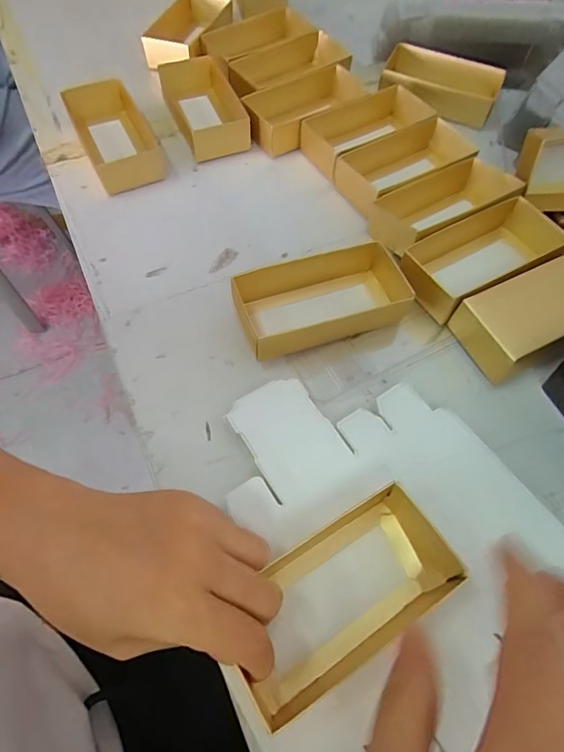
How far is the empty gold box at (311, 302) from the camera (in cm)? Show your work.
Opposite edges: (239, 322), (405, 275)
True size ~ 12.4 cm
Size in the image = sqrt((405 - 239)**2 + (322 - 275)**2) = 173 px
Focal length ~ 450 px
Depth = focal length * true size / size in the image = 450 * 12.4 / 173 = 32.3 cm
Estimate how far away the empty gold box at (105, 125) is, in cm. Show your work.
Opposite edges: (90, 83), (141, 187)
True size ~ 10.6 cm
Size in the image = sqrt((141 - 90)**2 + (187 - 83)**2) = 116 px
Depth = focal length * true size / size in the image = 450 * 10.6 / 116 = 41.1 cm
